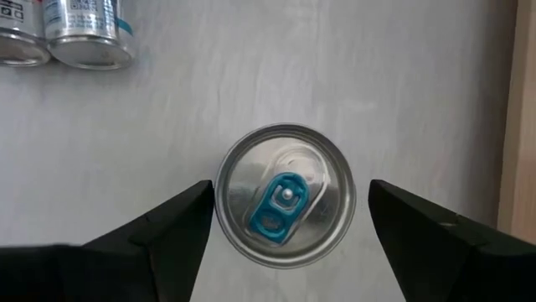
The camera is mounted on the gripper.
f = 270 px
Input: Suppose the silver can seen at (23, 49) is moved to where the canned beverage seen at (286, 189) now sits. Which way does it go in the image, right or left?
Output: Right
Input: If a robot cleared objects in order of distance from the camera, farthest first, would the canned beverage seen at (286, 189) be cleared before the silver can seen at (23, 49)?
Output: No
Input: Suppose the canned beverage seen at (286, 189) got nudged directly toward the silver can seen at (23, 49). Would it move to the left or right in the image?
Output: Left
